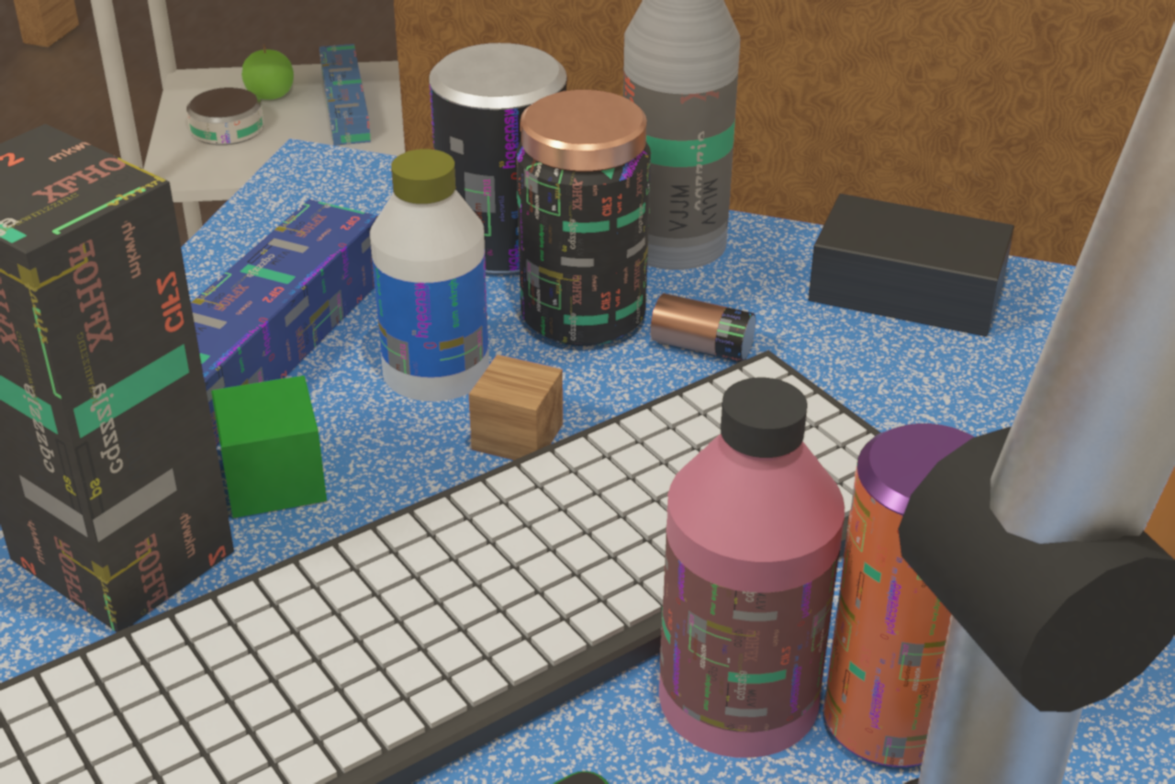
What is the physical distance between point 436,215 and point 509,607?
0.197 metres

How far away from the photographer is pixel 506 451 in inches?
30.19

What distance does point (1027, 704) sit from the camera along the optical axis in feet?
1.543

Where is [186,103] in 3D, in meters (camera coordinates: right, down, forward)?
(-0.478, -0.345, 1.906)

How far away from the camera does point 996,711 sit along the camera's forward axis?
476mm

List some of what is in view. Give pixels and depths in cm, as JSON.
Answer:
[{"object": "bottle", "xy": [430, 282], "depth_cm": 76.3}, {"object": "jar", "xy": [583, 217], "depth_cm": 79.0}]

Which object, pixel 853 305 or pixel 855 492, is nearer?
pixel 855 492

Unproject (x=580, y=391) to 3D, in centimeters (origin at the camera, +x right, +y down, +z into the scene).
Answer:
(-0.4, 0.0, 81.3)

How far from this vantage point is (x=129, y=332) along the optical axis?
0.615 meters

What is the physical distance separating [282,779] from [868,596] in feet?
0.747

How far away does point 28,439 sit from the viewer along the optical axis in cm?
63.6

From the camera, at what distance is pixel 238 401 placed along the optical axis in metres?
0.734

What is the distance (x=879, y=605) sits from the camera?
0.571 meters

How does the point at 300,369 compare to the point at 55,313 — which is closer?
the point at 55,313

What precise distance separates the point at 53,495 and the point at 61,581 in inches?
2.21

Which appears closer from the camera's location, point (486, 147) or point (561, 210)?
point (561, 210)

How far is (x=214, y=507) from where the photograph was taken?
0.693 m

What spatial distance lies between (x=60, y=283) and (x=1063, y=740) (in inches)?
14.85
